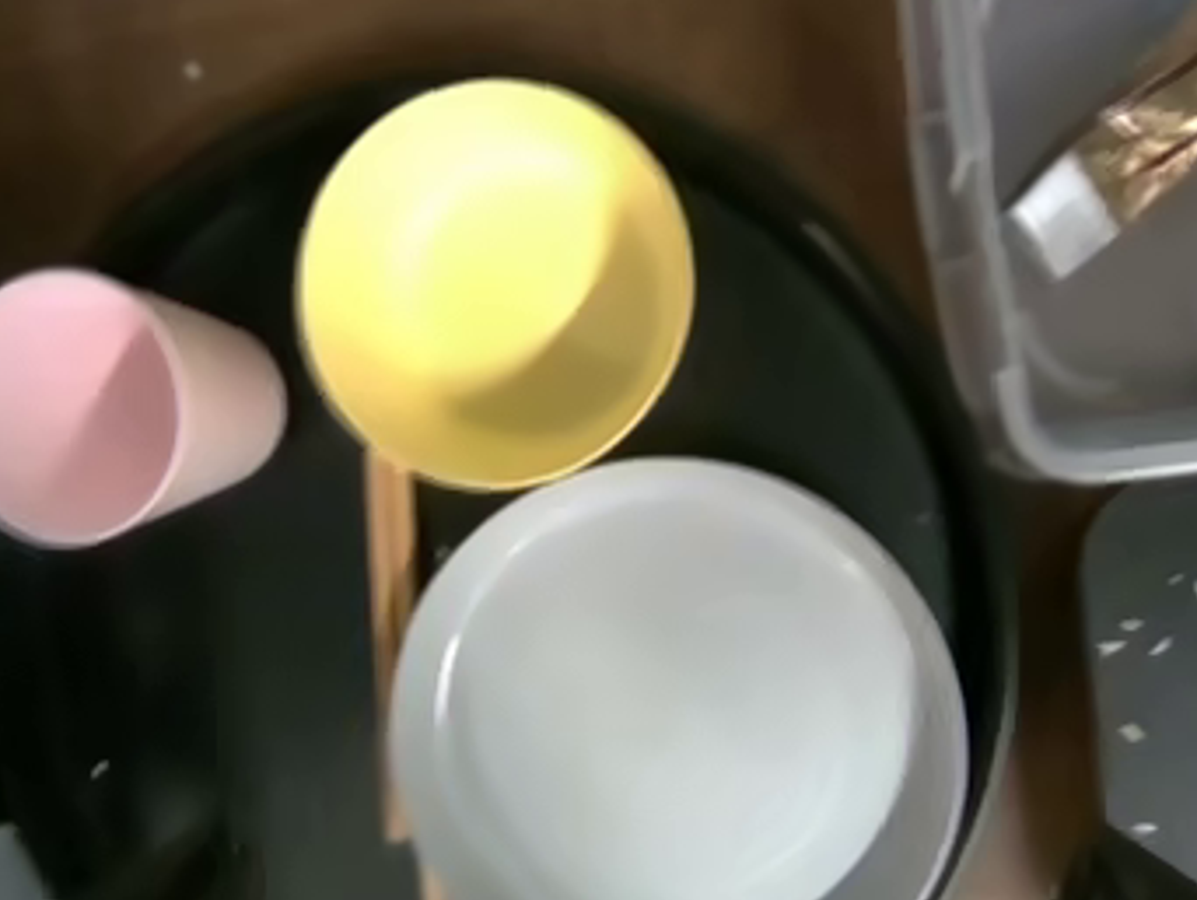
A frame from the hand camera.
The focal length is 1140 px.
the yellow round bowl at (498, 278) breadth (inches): 4.7
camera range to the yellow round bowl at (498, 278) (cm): 37.4
